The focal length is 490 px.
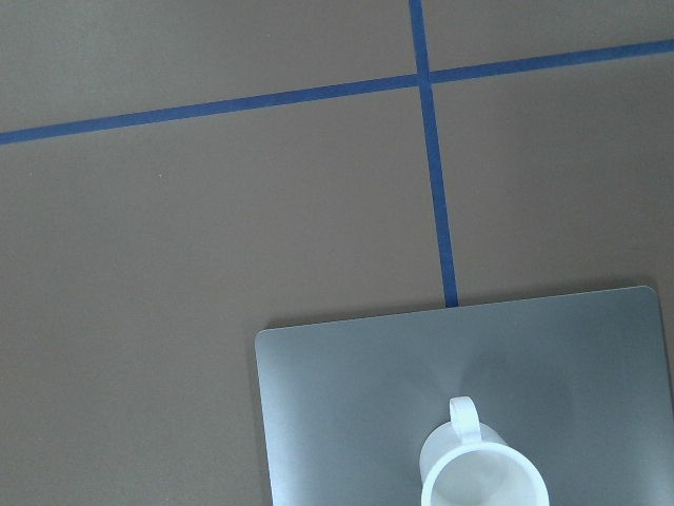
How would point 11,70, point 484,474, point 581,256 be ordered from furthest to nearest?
point 11,70
point 581,256
point 484,474

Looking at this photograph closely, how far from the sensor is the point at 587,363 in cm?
36.5

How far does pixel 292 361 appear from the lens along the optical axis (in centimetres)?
38.1

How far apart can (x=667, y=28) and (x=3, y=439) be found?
0.626 metres

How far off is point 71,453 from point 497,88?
17.85 inches

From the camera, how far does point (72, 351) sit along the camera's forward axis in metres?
0.403

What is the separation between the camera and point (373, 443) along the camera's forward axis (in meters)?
0.375

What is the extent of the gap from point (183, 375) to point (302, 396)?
100 millimetres

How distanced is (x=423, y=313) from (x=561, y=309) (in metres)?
0.103

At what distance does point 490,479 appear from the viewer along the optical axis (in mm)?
349

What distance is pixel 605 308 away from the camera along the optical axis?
36.5cm

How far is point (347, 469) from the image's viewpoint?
37.5 centimetres

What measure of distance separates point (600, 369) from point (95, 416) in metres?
0.400

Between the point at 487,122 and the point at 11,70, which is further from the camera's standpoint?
the point at 11,70

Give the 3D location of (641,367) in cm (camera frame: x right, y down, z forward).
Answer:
(22.6, 8.3, 36.1)

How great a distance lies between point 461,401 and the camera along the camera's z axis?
1.102ft

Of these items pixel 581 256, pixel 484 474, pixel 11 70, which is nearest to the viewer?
pixel 484 474

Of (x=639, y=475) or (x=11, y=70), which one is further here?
(x=11, y=70)

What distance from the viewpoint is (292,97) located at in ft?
1.289

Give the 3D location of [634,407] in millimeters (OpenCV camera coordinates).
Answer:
(220, 113, 360)

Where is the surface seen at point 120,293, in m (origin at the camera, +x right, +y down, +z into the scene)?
(-0.178, 0.032, 0.401)

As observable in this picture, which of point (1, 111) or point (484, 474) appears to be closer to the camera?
point (484, 474)

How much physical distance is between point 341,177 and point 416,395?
7.06 inches
